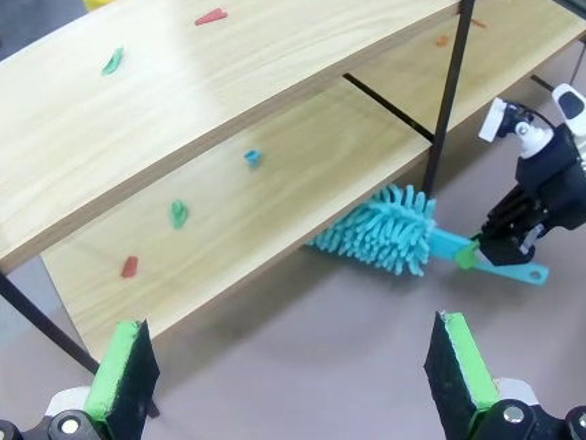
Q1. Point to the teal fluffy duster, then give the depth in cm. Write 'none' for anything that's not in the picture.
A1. x=379, y=233, 53.8 centimetres

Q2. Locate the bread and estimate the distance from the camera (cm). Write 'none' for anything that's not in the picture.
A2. none

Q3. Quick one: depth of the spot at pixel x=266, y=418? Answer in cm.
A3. 52.0

